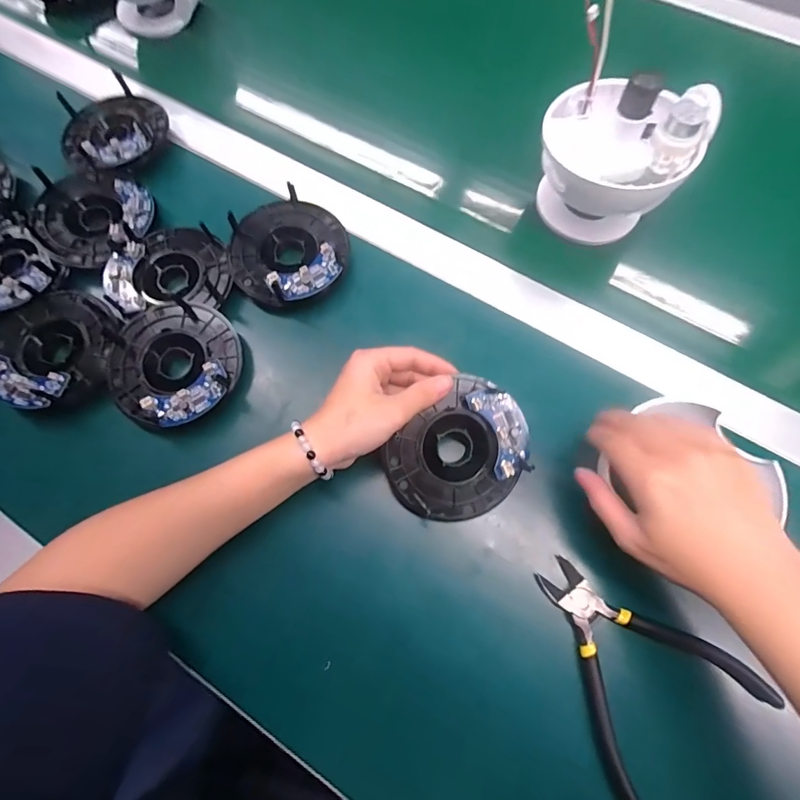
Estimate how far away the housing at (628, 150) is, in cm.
35.4
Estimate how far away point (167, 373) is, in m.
0.332
